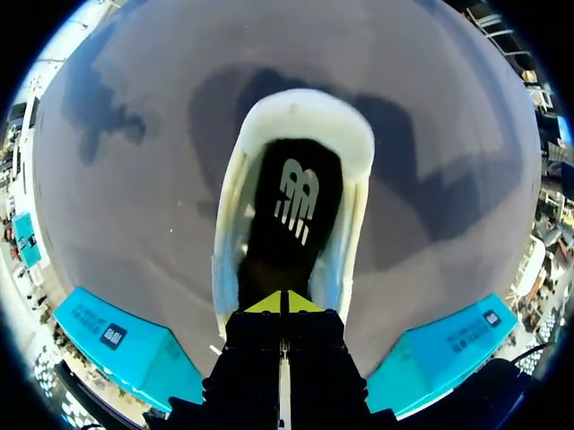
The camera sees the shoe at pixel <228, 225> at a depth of nine centimetres.
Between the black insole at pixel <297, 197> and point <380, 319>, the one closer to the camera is the black insole at pixel <297, 197>.
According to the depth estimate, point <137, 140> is fifteen centimetres from the camera.
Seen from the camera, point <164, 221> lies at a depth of eighteen centimetres.
